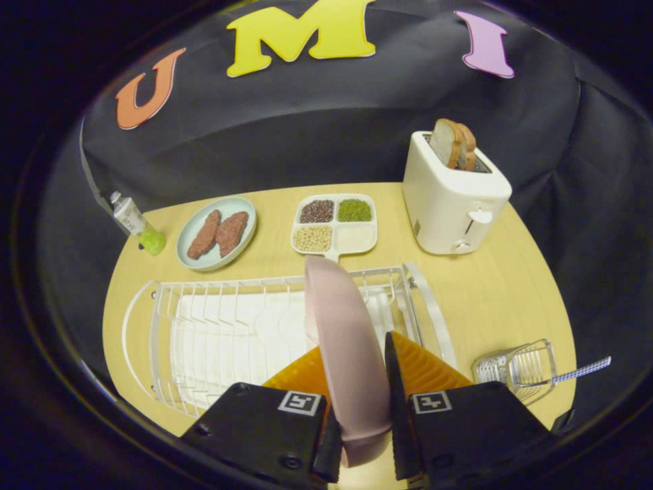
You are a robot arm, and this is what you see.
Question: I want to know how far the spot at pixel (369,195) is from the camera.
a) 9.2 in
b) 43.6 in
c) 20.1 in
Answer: c

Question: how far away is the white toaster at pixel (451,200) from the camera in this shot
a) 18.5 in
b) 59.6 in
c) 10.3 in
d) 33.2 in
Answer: c

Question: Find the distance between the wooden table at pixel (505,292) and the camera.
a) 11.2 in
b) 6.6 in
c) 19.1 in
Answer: a

